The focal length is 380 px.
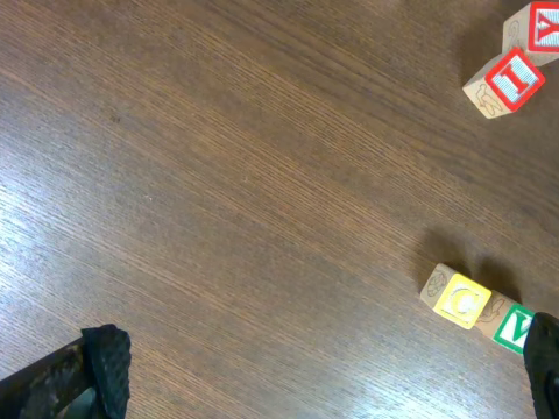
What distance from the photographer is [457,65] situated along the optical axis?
255 mm

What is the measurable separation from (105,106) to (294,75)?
131mm

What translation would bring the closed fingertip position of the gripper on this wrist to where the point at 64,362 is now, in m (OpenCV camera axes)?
(-0.049, -0.005, -0.019)

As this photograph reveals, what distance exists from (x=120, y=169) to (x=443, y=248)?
0.236m

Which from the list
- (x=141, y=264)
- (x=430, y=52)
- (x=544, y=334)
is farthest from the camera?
(x=141, y=264)

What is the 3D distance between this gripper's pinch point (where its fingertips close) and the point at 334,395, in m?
0.215

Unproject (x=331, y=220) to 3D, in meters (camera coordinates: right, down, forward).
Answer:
(0.038, 0.008, 0.268)

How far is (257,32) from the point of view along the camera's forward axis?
0.854 feet

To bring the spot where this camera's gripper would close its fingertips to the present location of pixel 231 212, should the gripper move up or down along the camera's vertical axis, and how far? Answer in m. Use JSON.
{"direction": "up", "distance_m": 0.032}

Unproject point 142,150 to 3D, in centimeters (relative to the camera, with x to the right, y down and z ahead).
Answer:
(-9.4, -4.1, 27.1)

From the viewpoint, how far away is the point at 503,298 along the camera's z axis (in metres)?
0.248

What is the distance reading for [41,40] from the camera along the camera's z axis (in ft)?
0.882

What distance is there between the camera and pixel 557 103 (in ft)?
0.830

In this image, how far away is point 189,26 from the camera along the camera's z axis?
0.262 m

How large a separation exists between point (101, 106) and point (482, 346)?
0.325 m

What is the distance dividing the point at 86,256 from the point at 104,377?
22.1cm

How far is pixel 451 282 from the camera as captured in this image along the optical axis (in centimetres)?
24.0

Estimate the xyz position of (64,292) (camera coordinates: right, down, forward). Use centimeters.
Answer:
(-15.2, 5.9, 28.3)

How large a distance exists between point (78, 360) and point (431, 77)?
26.1 centimetres

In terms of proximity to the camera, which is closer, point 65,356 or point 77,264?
point 65,356

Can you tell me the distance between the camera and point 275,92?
0.263m

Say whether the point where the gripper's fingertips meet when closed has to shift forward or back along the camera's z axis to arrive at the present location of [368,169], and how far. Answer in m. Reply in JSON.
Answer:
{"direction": "forward", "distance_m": 0.169}

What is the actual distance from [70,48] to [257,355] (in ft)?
0.820

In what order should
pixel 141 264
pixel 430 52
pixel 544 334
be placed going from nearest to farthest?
pixel 544 334
pixel 430 52
pixel 141 264

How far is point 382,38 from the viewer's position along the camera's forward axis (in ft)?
0.840

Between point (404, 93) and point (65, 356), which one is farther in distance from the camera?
point (404, 93)
